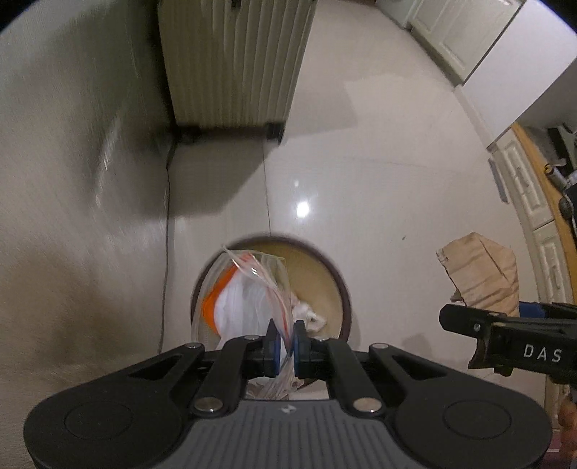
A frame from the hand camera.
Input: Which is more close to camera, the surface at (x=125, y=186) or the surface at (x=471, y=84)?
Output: The surface at (x=125, y=186).
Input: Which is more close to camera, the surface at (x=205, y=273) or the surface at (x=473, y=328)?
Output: The surface at (x=473, y=328).
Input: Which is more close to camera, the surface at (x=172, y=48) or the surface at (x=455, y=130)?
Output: The surface at (x=172, y=48).
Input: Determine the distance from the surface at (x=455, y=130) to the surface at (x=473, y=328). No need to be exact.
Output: Approximately 134 centimetres.
